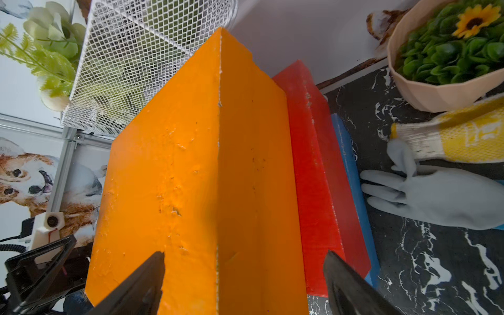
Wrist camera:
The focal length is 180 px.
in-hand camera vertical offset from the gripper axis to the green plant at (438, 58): 9.5 centimeters up
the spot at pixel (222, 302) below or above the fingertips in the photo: below
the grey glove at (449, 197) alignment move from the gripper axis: 29.9 centimeters right, 7.5 centimeters down
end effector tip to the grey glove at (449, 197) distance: 34.2 centimeters
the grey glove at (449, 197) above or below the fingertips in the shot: above
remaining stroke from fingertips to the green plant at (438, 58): 19.5 centimeters
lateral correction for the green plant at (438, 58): 24.6 centimeters right
